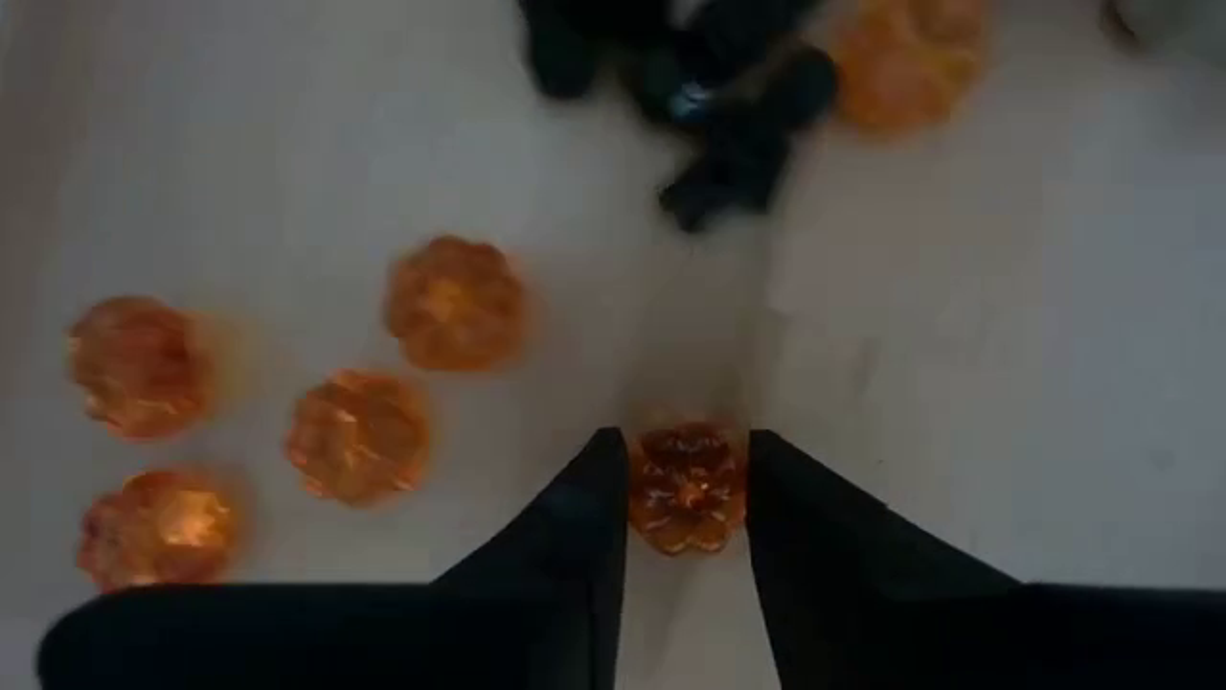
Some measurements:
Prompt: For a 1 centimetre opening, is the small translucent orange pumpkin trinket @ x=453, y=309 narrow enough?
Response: No

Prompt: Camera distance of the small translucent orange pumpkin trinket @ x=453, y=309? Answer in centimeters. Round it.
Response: 11

